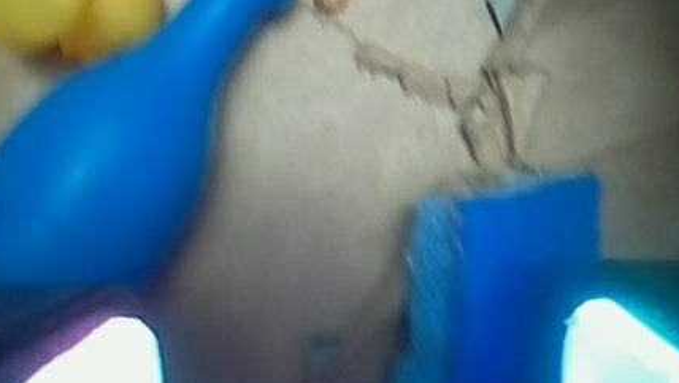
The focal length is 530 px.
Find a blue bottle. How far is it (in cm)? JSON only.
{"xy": [84, 199], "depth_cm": 7.7}
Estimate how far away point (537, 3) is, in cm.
10.3
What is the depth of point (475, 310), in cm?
7.9
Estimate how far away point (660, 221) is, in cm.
10.3
